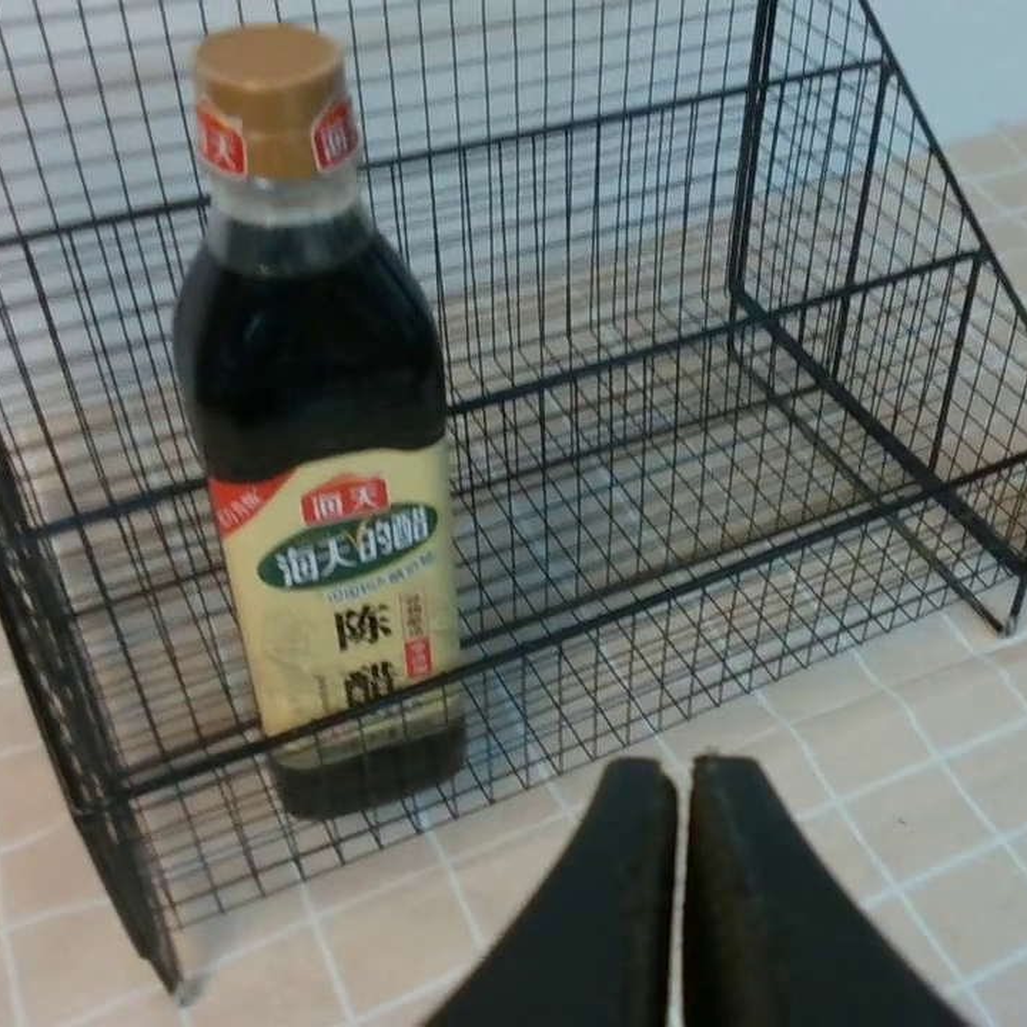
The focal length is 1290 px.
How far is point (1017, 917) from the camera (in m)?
0.461
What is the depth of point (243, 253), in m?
0.304
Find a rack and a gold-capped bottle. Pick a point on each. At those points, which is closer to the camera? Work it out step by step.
Rack: pixel (770, 447), depth ≈ 63.6 cm
Gold-capped bottle: pixel (301, 333), depth ≈ 31.2 cm
Compare the depths: 31.2 < 63.6
Answer: gold-capped bottle
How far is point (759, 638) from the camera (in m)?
0.546
